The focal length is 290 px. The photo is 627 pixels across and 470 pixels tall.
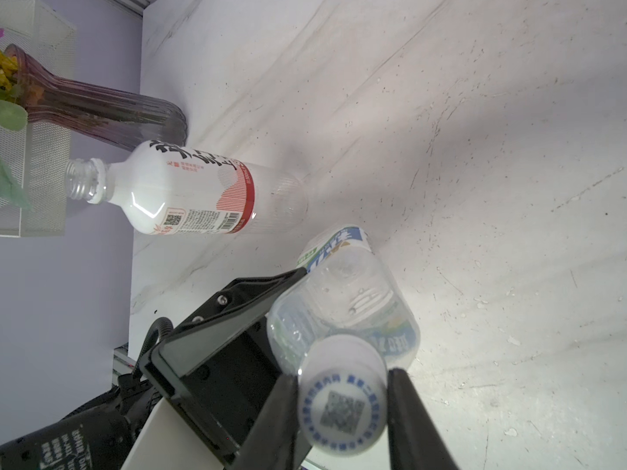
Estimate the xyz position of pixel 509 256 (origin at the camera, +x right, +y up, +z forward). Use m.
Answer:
(0.175, -0.018, 0.246)

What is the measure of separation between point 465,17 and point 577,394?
326 mm

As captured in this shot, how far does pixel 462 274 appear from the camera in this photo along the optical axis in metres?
0.270

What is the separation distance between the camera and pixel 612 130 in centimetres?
20.3

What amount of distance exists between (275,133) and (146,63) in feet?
1.393

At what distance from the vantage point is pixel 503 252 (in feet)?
0.816

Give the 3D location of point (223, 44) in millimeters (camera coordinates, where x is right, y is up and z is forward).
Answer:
(-147, 295, 486)

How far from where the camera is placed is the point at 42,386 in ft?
2.024

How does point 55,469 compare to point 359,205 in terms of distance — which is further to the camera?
point 359,205

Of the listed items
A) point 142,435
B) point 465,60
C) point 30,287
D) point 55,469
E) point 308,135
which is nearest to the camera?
point 142,435

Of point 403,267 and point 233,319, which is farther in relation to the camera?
point 403,267

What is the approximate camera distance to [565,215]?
8.72 inches

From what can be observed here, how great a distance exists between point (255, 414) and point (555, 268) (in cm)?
25.0

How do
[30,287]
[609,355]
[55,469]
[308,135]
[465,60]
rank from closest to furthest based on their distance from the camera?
[55,469] → [609,355] → [465,60] → [308,135] → [30,287]

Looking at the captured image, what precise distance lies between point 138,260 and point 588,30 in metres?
0.757

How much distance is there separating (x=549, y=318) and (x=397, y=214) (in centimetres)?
15.7

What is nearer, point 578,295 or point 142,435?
point 142,435

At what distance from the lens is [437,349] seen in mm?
284

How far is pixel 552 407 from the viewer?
0.229 m

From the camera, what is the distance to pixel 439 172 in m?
0.282

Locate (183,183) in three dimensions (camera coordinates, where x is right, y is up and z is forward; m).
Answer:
(-0.102, 0.039, 0.243)

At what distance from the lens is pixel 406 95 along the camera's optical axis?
0.987 feet

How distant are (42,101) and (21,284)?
347mm
